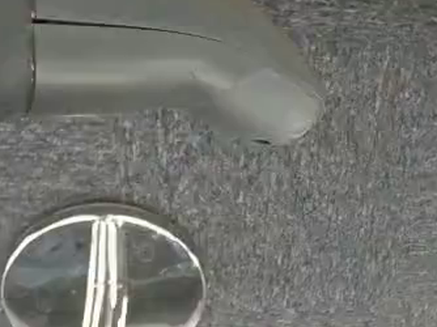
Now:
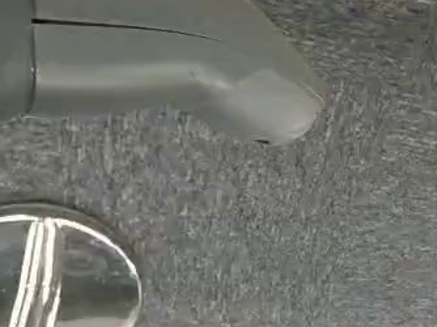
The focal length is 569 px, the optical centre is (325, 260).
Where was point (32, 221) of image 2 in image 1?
[94, 221]
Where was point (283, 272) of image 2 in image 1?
[343, 252]
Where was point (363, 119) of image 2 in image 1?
[412, 85]
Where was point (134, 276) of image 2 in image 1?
[196, 268]
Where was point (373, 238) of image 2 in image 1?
[431, 209]
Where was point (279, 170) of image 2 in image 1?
[331, 147]
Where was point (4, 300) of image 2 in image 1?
[74, 300]
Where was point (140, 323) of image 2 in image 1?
[206, 315]
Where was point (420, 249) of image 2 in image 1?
out of view
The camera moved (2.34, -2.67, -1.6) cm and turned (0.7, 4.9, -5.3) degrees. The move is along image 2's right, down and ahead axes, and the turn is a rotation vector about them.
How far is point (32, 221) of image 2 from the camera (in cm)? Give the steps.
In image 1: (94, 221)
Lens distortion: small
Without the rotation = (94, 221) rotated by (-0.7, -4.9, 5.3) degrees = (40, 202)
Shift in y = 202 - 221 = -19 px
Pixels from centre = 202 - 260 = -58 px
Depth = (focal length * move down - pixels from centre * move ahead) / shift = (569 * (-2.67) - (-58) * (-1.6)) / (-19) = (-1519.23 - 92.8) / (-19) = -1612.03 / (-19) = 84.8 cm
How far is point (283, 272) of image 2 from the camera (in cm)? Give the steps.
In image 1: (343, 252)
Lens distortion: small
Without the rotation = (343, 252) rotated by (-0.7, -4.9, 5.3) degrees = (295, 258)
Shift in y = 258 - 272 = -14 px
Pixels from centre = 258 - 260 = -2 px
Depth = (focal length * move down - pixels from centre * move ahead) / shift = (569 * (-2.67) - (-2) * (-1.6)) / (-14) = (-1519.23 - 3.2) / (-14) = -1522.43 / (-14) = 108.7 cm
